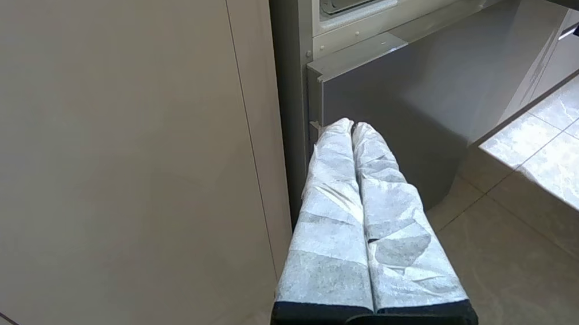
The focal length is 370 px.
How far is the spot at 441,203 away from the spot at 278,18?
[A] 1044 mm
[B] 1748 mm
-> A
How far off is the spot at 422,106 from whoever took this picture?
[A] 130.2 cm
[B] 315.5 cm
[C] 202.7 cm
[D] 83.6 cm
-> D
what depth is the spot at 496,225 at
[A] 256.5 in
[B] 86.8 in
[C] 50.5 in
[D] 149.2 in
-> C
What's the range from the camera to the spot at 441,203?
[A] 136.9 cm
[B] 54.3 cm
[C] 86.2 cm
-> A
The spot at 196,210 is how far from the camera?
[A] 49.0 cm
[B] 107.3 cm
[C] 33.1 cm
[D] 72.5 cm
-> D
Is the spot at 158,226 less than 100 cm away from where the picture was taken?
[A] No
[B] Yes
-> B
